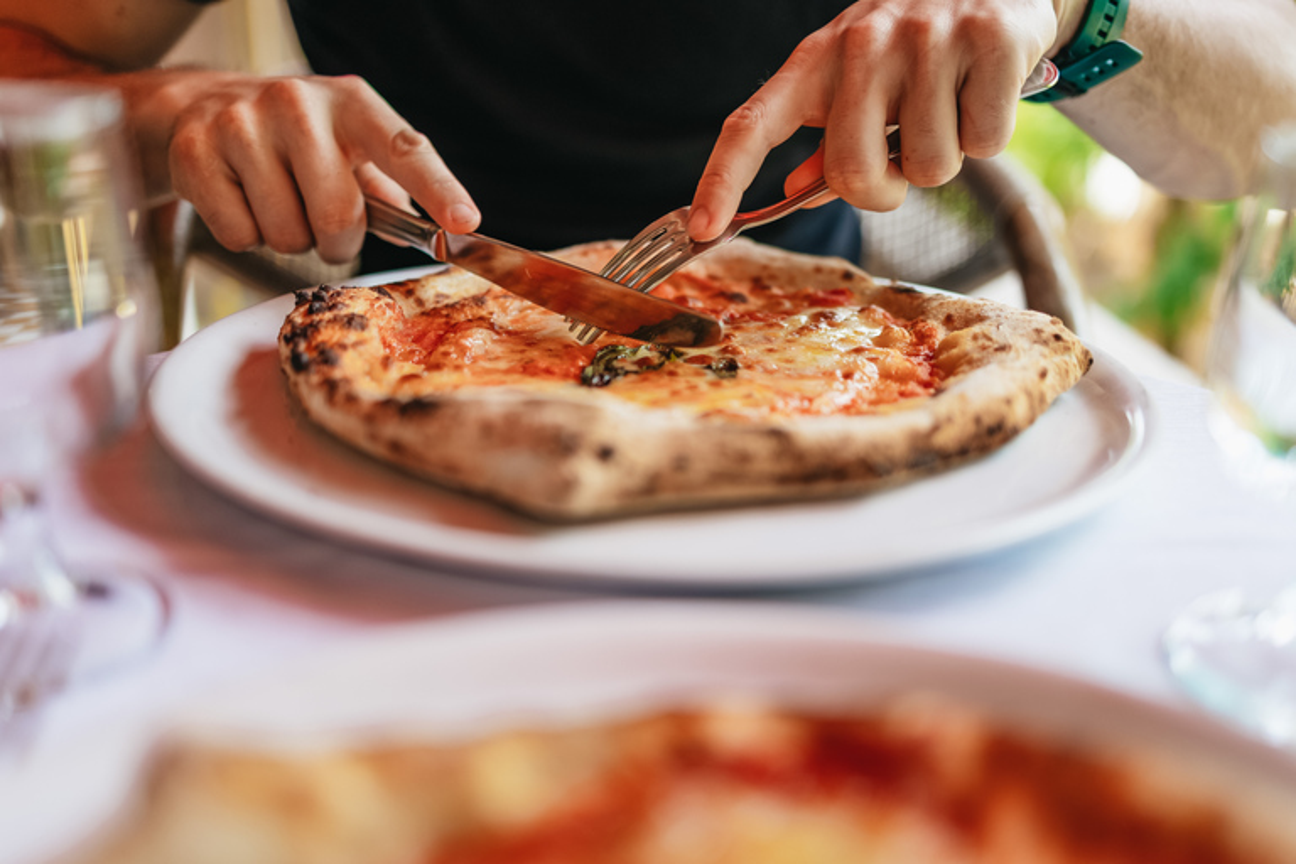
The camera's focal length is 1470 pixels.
Operator: Tell me the distance from the viewpoint to the dinner knife seen at [547, 280].
Robot: The dinner knife seen at [547, 280] has a depth from the camera of 0.538 m.
Operator: How about the metal fork seen at [684, 248], does it exceed 0.04 m across? Write 1 for yes and 0 for no.
Robot: 0
Operator: What length does the charred pizza crust seen at [670, 442] have?
Robot: A ruler laid along the charred pizza crust seen at [670, 442] would read about 0.221 m.
Operator: What is the length of the white ceramic plate seen at [648, 550] at its widest or tallest, whichever is longer?
Robot: Along its longest axis, the white ceramic plate seen at [648, 550] measures 0.262 m.
Operator: Set the gripper width for the dinner knife seen at [547, 280]: how wide is it?
Robot: The breadth of the dinner knife seen at [547, 280] is about 0.017 m.
Operator: Not the pixel distance, the real one: how far is the white ceramic plate seen at [648, 550] from the metal fork seen at [684, 248]?
Robot: A straight line from the white ceramic plate seen at [648, 550] to the metal fork seen at [684, 248] would be 0.203 m long.
Operator: For the log: distance between the charred pizza crust seen at [670, 442] and the dinner knife seen at [547, 280]?
Robot: A string stretched from the charred pizza crust seen at [670, 442] to the dinner knife seen at [547, 280] would measure 0.148 m.
Operator: How far does the metal fork seen at [684, 248] extend at its longest?
Robot: A ruler laid along the metal fork seen at [684, 248] would read about 0.210 m.
